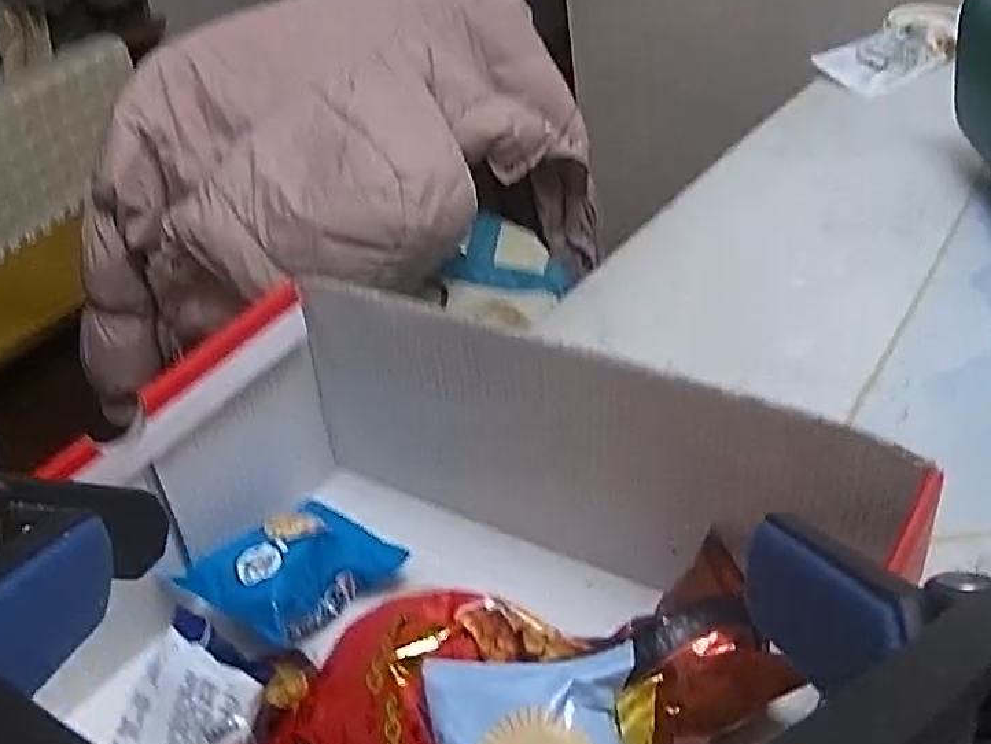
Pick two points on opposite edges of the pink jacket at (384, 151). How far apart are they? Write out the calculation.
Actual span ≈ 58.5 cm
Edges: (81, 249), (571, 91)
Span in the image = sqrt((571 - 81)^2 + (249 - 91)^2) = 515 px
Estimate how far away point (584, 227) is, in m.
1.242
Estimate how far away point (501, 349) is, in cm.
39.3
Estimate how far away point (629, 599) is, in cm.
39.9
